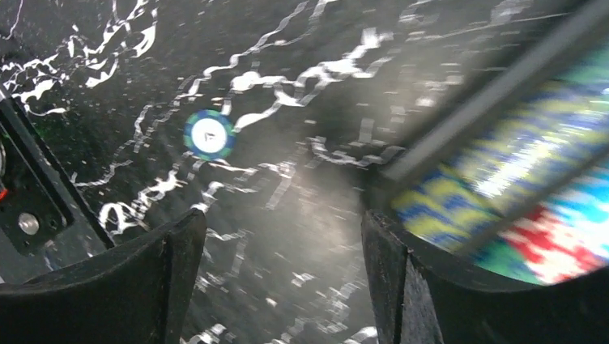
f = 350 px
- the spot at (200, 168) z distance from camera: 28.2 cm
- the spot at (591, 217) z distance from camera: 17.4 cm
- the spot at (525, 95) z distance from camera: 18.4 cm
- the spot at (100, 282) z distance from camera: 7.2 cm
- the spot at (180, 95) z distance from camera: 27.5 cm
